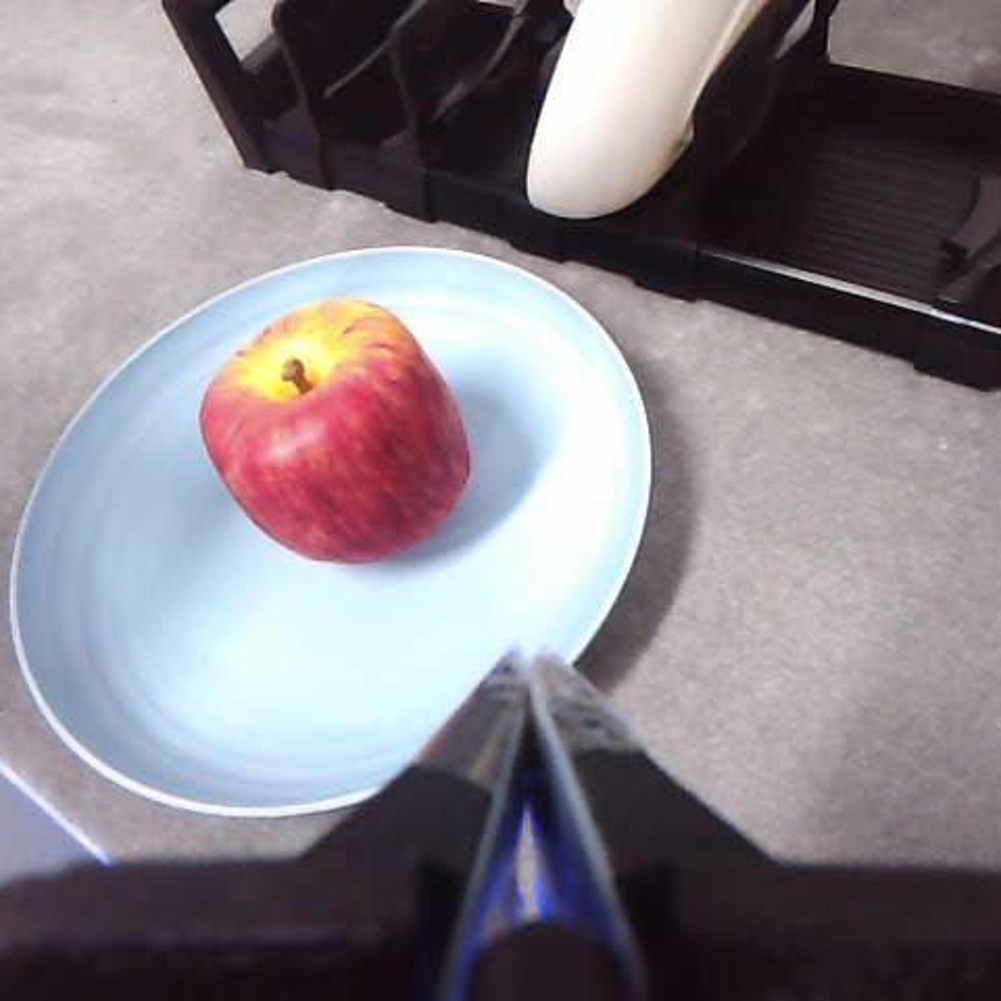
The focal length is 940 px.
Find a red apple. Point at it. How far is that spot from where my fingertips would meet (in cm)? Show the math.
Where the fingertips would meet: at (528, 679), depth ≈ 13.4 cm
Red apple: at (338, 430), depth ≈ 24.0 cm
Forward = object depth - fingertip depth = 24.0 - 13.4 = 10.6 cm
Right of the fingertips ≈ -4.8 cm
Down from the fingertips ≈ -4.3 cm
Straight-line distance = sqrt(forward^2 + right^2 + down^2) = sqrt(10.6^2 + (-4.8)^2 + (-4.3)^2) = 12.4 cm
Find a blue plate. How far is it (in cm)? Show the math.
Pixel: (159, 628)
Edge pixels: (40, 712), (607, 336)
Size in the image = sqrt((607 - 40)^2 + (712 - 336)^2) = 680 px
True size ≈ 19.5 cm
Depth = focal length * true size / size in the image = 940 * 19.5 / 680 = 27.0 cm
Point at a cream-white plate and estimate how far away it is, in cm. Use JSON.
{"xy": [628, 96], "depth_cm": 23.2}
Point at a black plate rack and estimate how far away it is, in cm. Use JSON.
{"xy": [847, 230], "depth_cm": 32.8}
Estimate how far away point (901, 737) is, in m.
0.24
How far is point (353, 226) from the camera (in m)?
0.38
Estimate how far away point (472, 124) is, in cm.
38.3
